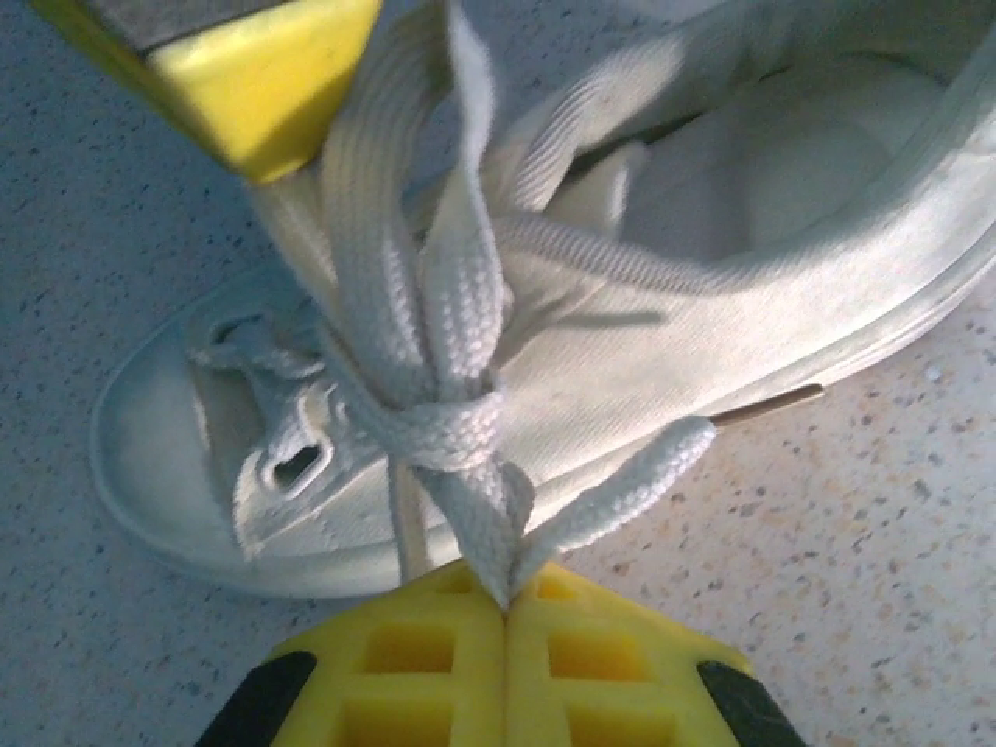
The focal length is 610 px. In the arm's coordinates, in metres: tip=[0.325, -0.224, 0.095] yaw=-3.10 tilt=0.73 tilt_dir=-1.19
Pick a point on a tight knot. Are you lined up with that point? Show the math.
Tight knot: at (447, 430)
Where the gripper would land if it went straight down: (591, 552)
Error right in the picture ≈ 0.000 m
Error up in the picture ≈ 0.022 m
Picture right, in the arm's axes = (cos(yaw), sin(yaw)) = (cos(-3.10), sin(-3.10)) = (-0.999, -0.042)
Picture up, in the arm's axes = (-sin(yaw), cos(yaw)) = (0.042, -0.999)
Move = error right × picture right + error up × picture up = 0.000 × (-0.999, -0.042) + 0.022 × (0.042, -0.999) = (0.001, -0.022) m
Target = tip + move = (0.325, -0.224) + (0.001, -0.022) = (0.326, -0.246) m
Length of the move = √(0.001² + (-0.022)²) = 0.022 m
Lined up (within 0.02 m)? 0.022 ≥ 0.02, so no
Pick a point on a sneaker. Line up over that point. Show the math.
Sneaker: at (732, 266)
Where the gripper would land if it went straight down: (591, 552)
Error right in the picture ≈ 0.036 m
Error up in the picture ≈ 0.051 m
Picture right, in the arm's axes = (cos(yaw), sin(yaw)) = (cos(-3.10), sin(-3.10)) = (-0.999, -0.042)
Picture up, in the arm's axes = (-sin(yaw), cos(yaw)) = (0.042, -0.999)
Move = error right × picture right + error up × picture up = 0.036 × (-0.999, -0.042) + 0.051 × (0.042, -0.999) = (-0.034, -0.052) m
Target = tip + move = (0.325, -0.224) + (-0.034, -0.052) = (0.291, -0.276) m
Length of the move = √((-0.034)² + (-0.052)²) = 0.062 m
Lined up already (within 0.02 m)? 0.062 ≥ 0.02, so no
